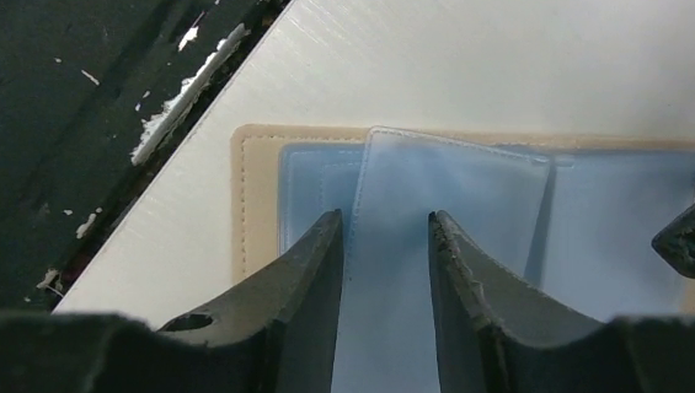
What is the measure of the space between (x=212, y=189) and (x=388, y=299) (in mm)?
61

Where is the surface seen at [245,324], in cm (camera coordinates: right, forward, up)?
(-1.4, 7.5, -1.7)

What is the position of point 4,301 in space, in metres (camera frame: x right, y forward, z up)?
(-0.095, 0.157, -0.029)

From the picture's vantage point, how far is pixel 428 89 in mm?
149

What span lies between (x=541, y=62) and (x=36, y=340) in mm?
146

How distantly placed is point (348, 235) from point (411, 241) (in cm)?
1.9

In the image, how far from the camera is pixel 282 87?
0.478 feet

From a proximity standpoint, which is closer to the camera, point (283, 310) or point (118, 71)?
point (283, 310)

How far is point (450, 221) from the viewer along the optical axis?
0.431 feet

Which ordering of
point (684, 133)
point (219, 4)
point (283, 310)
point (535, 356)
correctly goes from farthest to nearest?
point (684, 133) → point (219, 4) → point (283, 310) → point (535, 356)

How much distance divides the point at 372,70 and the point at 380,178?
3.1 centimetres

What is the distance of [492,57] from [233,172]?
0.265ft

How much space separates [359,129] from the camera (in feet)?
0.50

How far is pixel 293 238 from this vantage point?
0.16 meters

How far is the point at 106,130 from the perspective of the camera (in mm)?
144

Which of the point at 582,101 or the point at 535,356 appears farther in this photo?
the point at 582,101

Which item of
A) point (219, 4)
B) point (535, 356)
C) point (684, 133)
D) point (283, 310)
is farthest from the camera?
point (684, 133)

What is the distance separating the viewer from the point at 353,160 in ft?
0.50

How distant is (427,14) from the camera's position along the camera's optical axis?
143 mm

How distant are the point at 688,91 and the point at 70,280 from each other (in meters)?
0.19

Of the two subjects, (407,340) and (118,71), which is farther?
(407,340)

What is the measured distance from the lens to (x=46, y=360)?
35 millimetres

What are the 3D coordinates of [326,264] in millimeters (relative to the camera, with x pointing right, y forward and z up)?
(-4, 112, -14)
